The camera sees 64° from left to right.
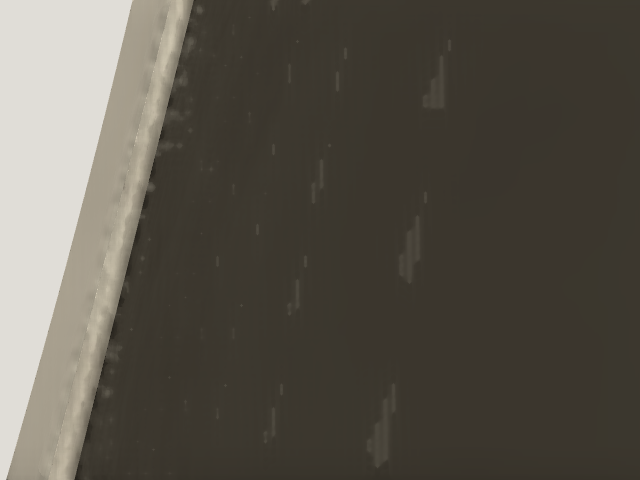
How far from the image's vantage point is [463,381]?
5.67 inches

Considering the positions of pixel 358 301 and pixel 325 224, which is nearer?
pixel 358 301

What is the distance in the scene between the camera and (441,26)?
20.3 centimetres

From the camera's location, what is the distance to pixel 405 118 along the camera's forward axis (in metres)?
0.21

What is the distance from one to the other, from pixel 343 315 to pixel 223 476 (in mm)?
169

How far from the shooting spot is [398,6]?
0.805ft

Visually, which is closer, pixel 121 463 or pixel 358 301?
pixel 358 301

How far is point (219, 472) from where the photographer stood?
0.33 meters

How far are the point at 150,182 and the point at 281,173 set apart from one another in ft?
6.42

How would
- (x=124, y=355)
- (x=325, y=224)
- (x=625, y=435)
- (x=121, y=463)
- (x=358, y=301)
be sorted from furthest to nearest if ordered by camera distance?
(x=124, y=355), (x=121, y=463), (x=325, y=224), (x=358, y=301), (x=625, y=435)

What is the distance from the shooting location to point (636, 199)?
10.9cm

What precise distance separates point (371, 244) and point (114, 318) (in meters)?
2.30

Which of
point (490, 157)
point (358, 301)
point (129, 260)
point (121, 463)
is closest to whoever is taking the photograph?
point (490, 157)

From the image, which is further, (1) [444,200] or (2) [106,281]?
(2) [106,281]

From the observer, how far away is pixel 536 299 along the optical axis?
0.417 feet

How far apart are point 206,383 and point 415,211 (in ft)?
0.97

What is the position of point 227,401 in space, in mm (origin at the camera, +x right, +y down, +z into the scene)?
(-64, 112, 353)

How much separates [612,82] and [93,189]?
0.432 feet

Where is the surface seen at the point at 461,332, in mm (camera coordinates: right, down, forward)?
(41, 27, 150)

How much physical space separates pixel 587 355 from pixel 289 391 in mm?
171

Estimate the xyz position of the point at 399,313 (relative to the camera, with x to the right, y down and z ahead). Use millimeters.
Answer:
(28, 26, 182)

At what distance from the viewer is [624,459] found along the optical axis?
98 millimetres

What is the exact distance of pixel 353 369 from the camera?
203 mm
